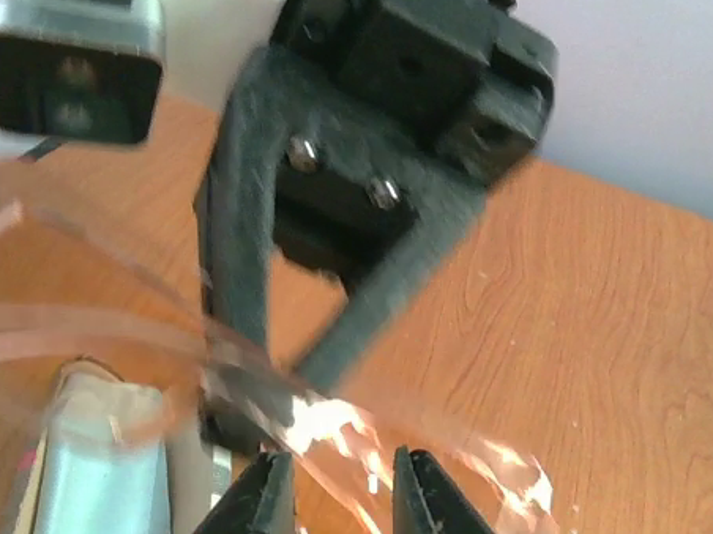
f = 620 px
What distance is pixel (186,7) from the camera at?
The camera is 0.150 meters from pixel (186,7).
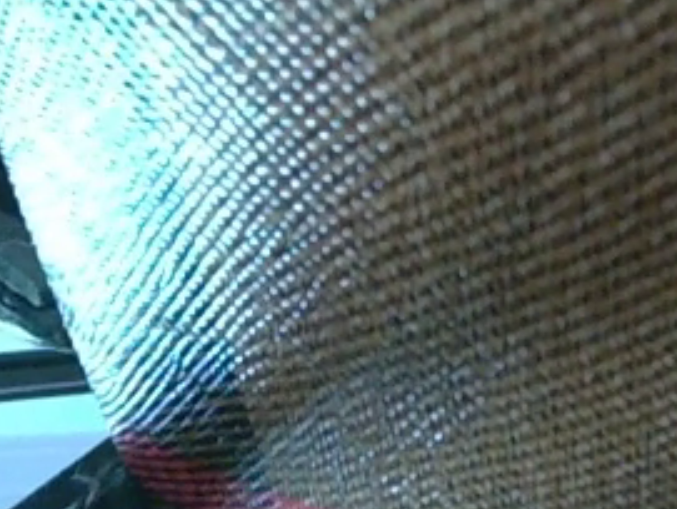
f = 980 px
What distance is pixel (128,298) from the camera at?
The camera is 0.075 meters from pixel (128,298).
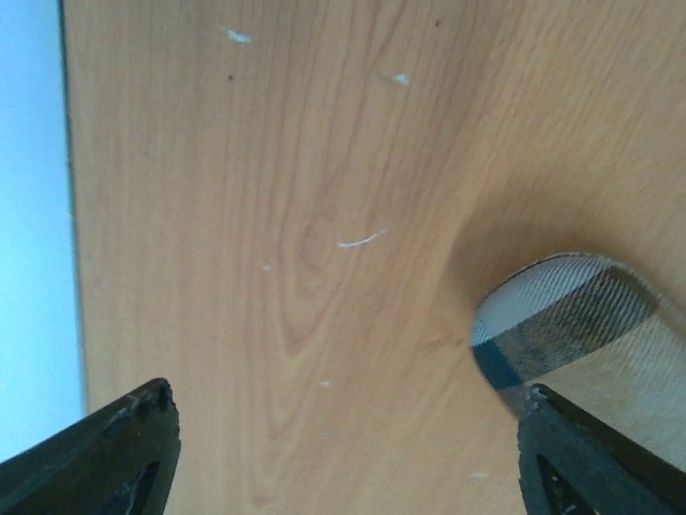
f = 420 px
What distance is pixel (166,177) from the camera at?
The camera is 0.238 meters from pixel (166,177).
